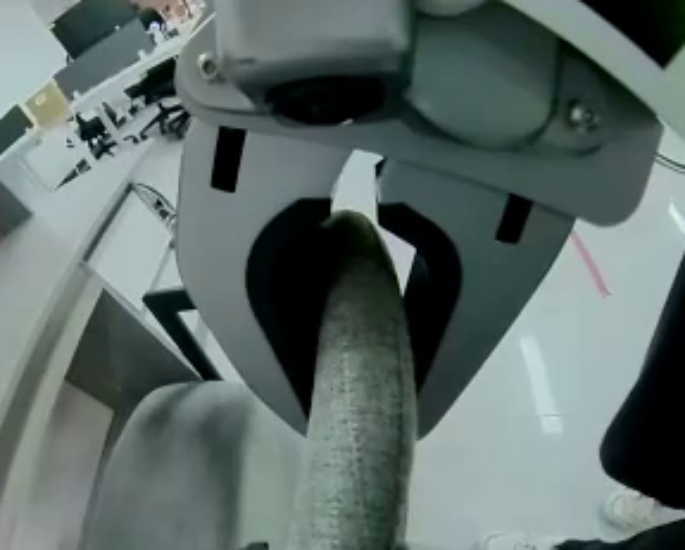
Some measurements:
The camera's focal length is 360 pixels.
how far away is the point at (20, 284) from the camera in this shot

0.415 m

what is distance of the point at (191, 163) to the camera

0.104 m

Depth estimate for the point at (93, 282), please.

0.459 m

At what distance from the camera does the point at (250, 179) appear?

0.104 m

